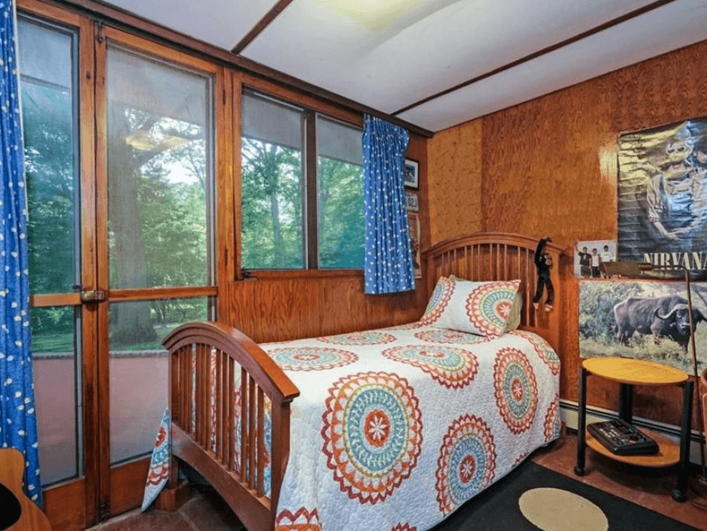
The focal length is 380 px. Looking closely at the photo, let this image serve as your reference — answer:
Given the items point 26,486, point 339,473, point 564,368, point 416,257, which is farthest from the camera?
point 416,257

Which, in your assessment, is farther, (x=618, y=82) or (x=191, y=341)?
(x=618, y=82)

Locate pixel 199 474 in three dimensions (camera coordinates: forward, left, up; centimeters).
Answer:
(189, 74, -101)

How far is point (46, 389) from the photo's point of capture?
69.3 inches

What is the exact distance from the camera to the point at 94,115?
185 centimetres

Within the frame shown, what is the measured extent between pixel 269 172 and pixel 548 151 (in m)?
1.95

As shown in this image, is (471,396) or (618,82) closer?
(471,396)

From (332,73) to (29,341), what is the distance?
207 cm

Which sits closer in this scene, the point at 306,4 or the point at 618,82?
the point at 306,4

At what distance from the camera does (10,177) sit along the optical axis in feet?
5.22

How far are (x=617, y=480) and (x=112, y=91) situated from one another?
3.24m

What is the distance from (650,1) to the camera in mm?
1693

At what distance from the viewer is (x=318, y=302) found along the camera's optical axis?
8.71ft

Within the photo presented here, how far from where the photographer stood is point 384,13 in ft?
5.98

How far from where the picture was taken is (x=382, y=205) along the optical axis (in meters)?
2.86

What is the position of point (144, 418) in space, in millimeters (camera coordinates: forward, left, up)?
(2025, 1068, -783)

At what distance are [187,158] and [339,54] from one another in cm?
103

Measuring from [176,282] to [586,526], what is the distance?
227 centimetres

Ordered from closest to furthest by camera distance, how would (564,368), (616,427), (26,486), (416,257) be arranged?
(26,486) → (616,427) → (564,368) → (416,257)

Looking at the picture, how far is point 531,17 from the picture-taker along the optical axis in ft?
5.95

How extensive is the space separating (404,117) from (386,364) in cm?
217

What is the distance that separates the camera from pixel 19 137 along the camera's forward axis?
5.34 feet

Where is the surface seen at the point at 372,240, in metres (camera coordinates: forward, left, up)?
(2.78, -0.14, 0.18)
